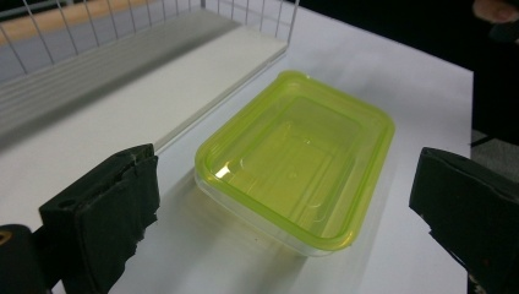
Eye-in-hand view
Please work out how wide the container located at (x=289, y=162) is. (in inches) Approximately 4.7 in.
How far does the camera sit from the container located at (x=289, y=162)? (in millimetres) Approximately 243 mm.
